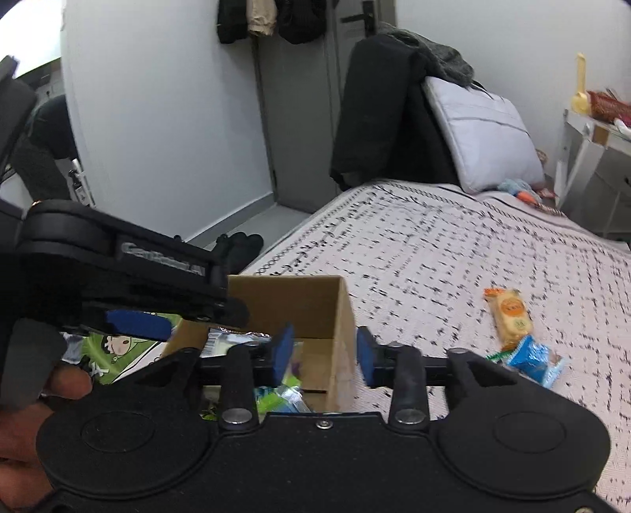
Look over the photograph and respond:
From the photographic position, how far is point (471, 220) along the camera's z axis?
48.1 centimetres

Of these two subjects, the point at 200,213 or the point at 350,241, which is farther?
the point at 200,213

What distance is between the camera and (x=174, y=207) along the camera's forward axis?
1200 mm

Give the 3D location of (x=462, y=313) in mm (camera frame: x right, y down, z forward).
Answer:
(171, 66, 331)

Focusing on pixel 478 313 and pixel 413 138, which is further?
pixel 413 138

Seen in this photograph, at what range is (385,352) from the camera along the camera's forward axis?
0.311 ft

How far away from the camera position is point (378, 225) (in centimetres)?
50.0

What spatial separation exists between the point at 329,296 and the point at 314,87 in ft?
3.863

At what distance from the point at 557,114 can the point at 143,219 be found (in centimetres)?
160.6

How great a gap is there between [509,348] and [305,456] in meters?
0.305

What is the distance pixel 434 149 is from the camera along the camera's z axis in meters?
0.553

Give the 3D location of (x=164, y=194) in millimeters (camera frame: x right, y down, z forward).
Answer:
(-703, -287, 1143)

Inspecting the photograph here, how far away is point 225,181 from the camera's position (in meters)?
1.390

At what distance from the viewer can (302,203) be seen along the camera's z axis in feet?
5.161

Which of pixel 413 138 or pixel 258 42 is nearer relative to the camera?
pixel 413 138

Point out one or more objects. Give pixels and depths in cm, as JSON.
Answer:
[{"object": "grey pillow", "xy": [481, 134], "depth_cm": 53.8}, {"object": "orange cracker pack", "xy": [510, 316], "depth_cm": 28.6}, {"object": "open cardboard box", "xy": [315, 300], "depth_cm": 29.0}, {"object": "blue packet", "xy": [534, 361], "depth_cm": 22.7}]

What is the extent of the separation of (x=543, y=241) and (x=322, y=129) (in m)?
1.079

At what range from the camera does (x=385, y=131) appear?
21.99 inches
